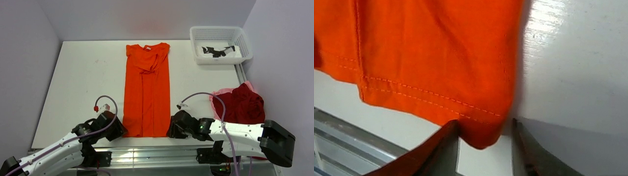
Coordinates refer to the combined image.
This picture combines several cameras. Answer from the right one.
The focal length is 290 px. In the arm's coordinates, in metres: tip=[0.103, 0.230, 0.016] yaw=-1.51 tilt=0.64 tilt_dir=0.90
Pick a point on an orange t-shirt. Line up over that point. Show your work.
Orange t-shirt: pixel (414, 5)
Where the gripper would land: (484, 128)
Offset right in the picture ≈ -0.041 m
Offset up in the picture ≈ 0.058 m
Picture right, in the arm's axes = (cos(yaw), sin(yaw)) = (cos(-1.51), sin(-1.51)) = (0.061, -0.998)
Picture up, in the arm's axes = (-sin(yaw), cos(yaw)) = (0.998, 0.061)
Move = offset right × picture right + offset up × picture up = -0.041 × (0.061, -0.998) + 0.058 × (0.998, 0.061) = (0.055, 0.044) m
Target = tip + move = (0.103, 0.230) + (0.055, 0.044) = (0.158, 0.274) m
Distance to move = √(0.055² + 0.044²) = 0.070 m
Lined up before the move (within 0.02 m)? 0.070 ≥ 0.02, so no
